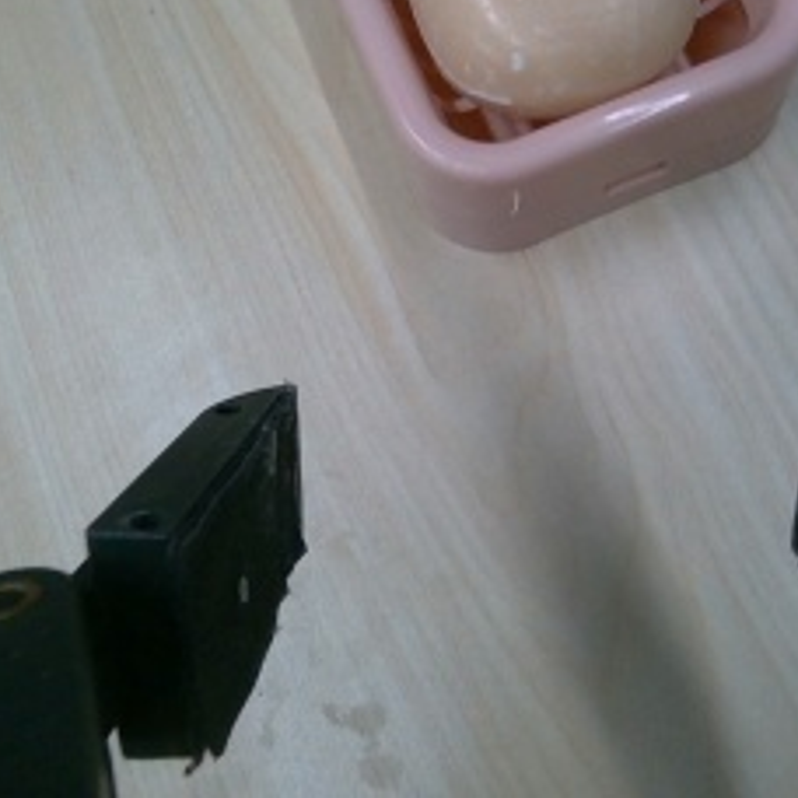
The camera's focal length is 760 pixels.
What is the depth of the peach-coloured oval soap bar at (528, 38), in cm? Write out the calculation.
Physical span ~ 4.8 cm
Edges: (425, 38), (687, 38)
Apparent span = 687 - 425 = 262 px
Depth = focal length * physical span / apparent span = 760 * 4.8 / 262 = 13.9 cm
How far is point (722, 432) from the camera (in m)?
0.158
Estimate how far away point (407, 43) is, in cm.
14.8
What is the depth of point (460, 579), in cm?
15.7
